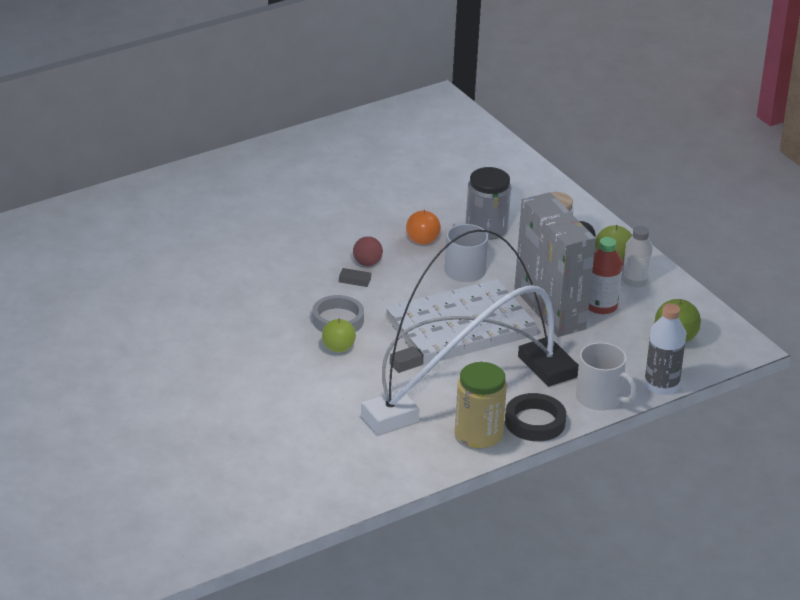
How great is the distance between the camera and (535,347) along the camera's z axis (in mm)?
4463

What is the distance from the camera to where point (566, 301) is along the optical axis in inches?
177.04

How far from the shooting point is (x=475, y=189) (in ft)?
15.530

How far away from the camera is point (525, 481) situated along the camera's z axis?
5289 mm

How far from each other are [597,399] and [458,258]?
451 mm

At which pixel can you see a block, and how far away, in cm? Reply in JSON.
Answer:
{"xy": [406, 359], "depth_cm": 442.6}

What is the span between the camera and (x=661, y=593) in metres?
5.017

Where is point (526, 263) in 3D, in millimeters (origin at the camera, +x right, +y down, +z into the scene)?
(234, -67, 4582)

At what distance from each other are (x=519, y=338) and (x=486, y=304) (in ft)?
0.322

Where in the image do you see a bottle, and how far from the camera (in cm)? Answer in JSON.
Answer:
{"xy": [665, 352], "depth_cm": 435.5}

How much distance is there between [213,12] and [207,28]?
2.075 meters

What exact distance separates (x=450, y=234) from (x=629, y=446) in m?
0.939

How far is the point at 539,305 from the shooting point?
4427mm

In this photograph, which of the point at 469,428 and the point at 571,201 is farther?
the point at 571,201

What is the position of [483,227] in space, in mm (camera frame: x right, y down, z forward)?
(160, -139, 4766)

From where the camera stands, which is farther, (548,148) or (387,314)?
(548,148)

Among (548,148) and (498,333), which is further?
(548,148)

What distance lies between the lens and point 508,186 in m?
4.742

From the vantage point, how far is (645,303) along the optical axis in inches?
182.52
